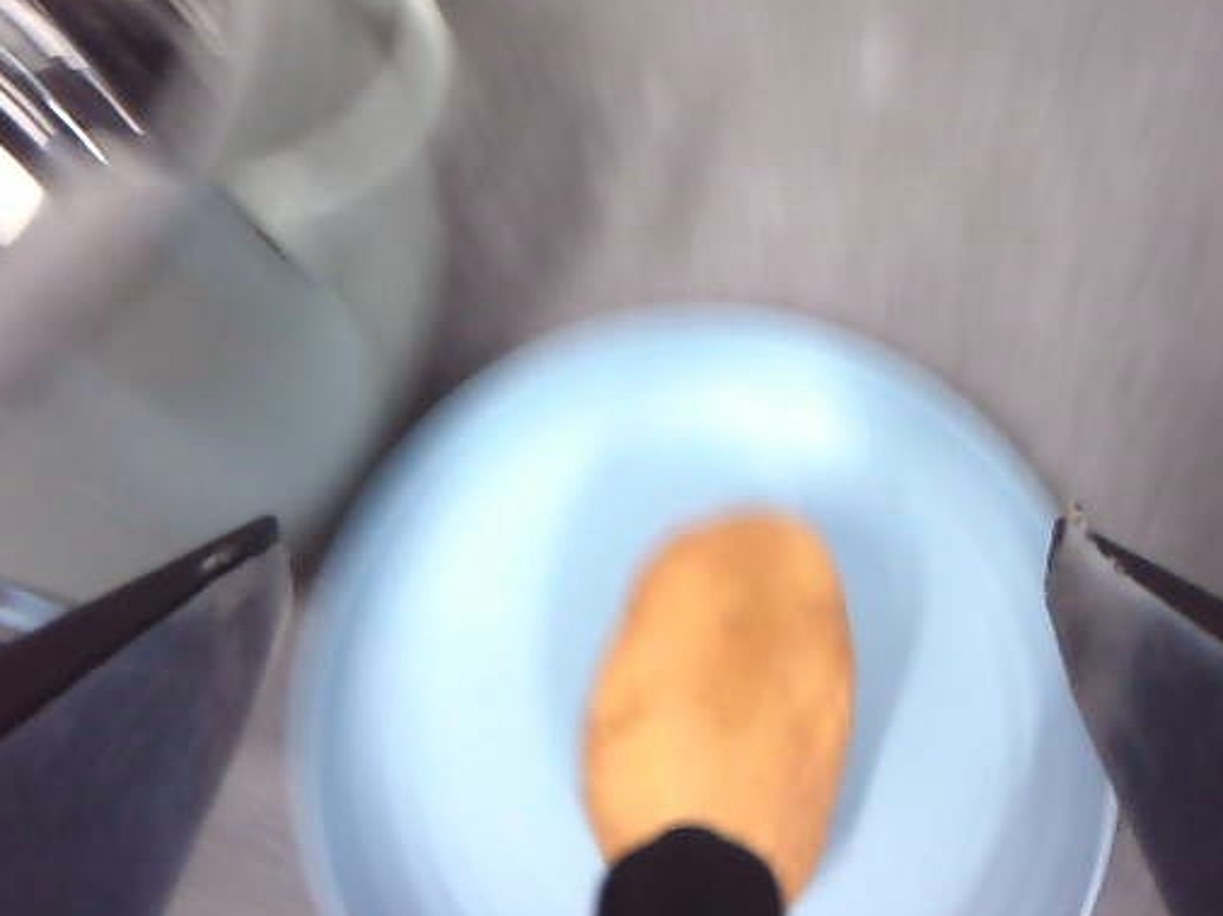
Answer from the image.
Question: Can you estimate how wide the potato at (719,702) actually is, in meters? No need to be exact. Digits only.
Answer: 0.06

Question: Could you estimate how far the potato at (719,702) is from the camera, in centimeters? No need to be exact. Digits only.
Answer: 23

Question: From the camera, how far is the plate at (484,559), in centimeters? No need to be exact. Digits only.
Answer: 31

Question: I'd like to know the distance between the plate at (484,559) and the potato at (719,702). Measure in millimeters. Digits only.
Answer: 99

